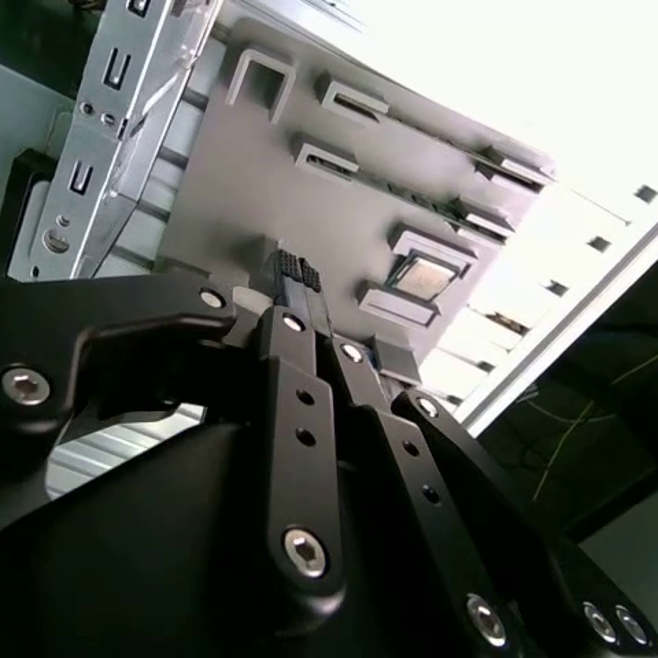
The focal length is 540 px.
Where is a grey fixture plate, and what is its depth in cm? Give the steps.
Pixel: (244, 192)
Edge pixels: (197, 139), (497, 253)
Span in the image = sqrt((497 - 197)^2 + (253 - 139)^2) = 321 px
Actual span: about 21.4 cm
Distance from the camera = focal length * actual span / span in the image = 540 * 21.4 / 321 = 36.0 cm
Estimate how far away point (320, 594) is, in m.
0.061
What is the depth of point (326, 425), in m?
0.092
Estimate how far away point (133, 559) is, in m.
0.063
